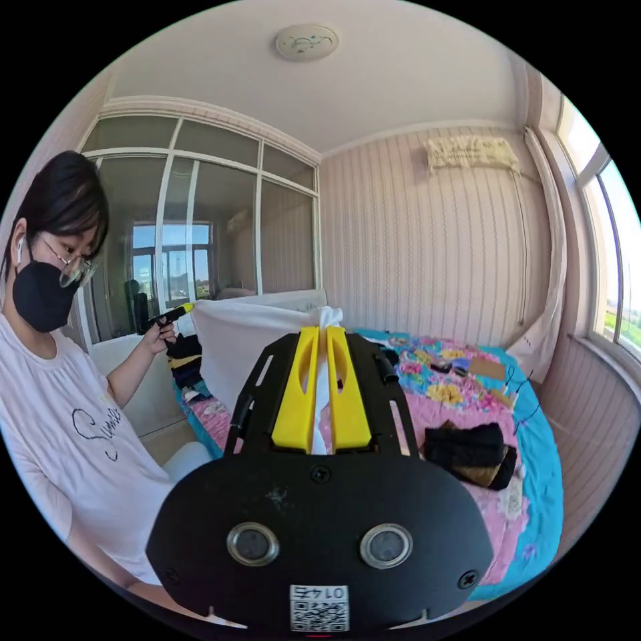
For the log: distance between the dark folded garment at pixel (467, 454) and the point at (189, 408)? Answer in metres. Looks like 1.231 metres.
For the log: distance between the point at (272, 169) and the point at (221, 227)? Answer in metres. Looks like 0.838 metres.
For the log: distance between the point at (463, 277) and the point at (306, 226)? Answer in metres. Looks like 1.821 metres.
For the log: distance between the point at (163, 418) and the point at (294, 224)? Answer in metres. Looks like 2.377 metres.
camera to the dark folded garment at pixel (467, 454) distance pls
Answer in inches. Estimated at 15.8 inches.
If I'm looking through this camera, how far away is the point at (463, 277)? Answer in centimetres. 132.1 centimetres or so.
